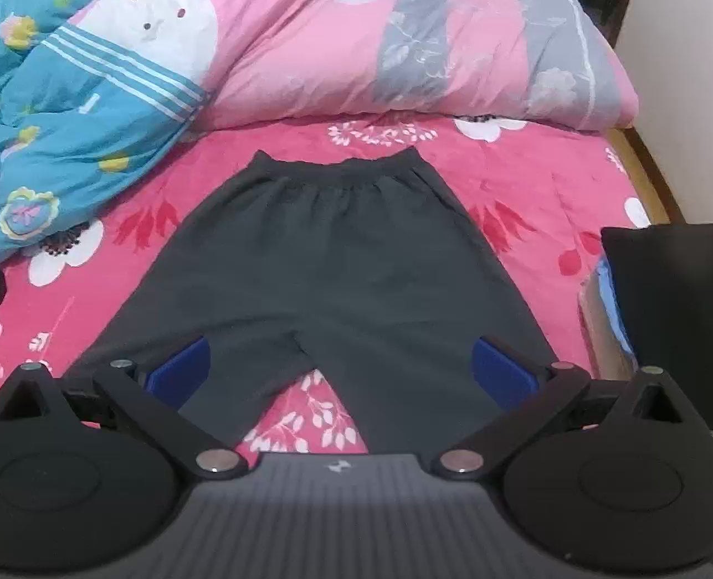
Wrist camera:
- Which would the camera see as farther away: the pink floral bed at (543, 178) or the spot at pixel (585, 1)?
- It's the spot at pixel (585, 1).
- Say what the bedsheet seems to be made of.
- Soft fabric.
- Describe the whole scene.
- A pair of dark shorts or loose pants is spread flat on a pink bed with a floral pattern. Bunched bedding lies behind it, pink and grey on one side and blue with cartoon designs on the other. A black gripper with blue pads reaches in from the bottom, and a stack of folded cloth-like items sits at the right.
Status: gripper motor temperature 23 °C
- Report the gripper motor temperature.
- 23 °C
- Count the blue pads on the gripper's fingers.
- Two blue pads.
